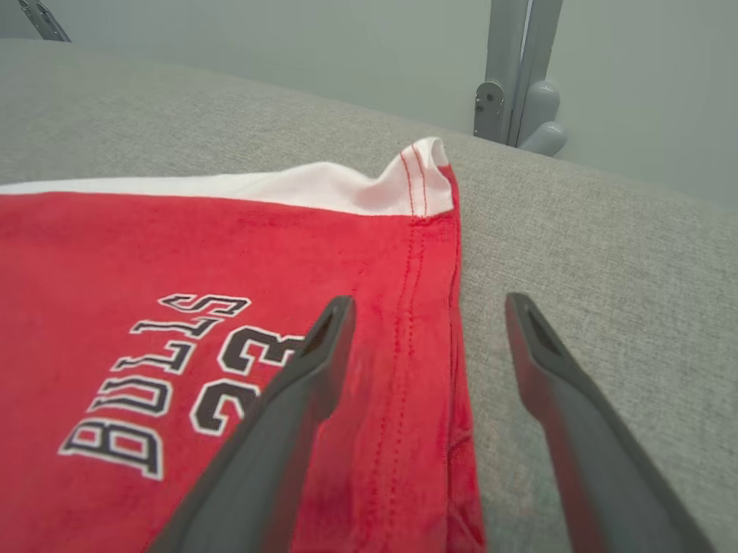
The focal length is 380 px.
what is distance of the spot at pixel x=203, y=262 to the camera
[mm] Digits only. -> 163
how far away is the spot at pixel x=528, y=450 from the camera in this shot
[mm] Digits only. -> 101
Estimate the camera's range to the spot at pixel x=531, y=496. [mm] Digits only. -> 95
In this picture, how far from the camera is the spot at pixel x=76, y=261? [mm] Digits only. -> 170
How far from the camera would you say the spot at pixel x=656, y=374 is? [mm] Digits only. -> 107
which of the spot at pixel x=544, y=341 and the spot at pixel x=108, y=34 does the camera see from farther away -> spot at pixel x=108, y=34
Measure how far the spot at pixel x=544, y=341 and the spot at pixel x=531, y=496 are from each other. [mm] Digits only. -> 44
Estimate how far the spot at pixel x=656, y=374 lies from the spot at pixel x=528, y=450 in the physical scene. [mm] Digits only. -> 49
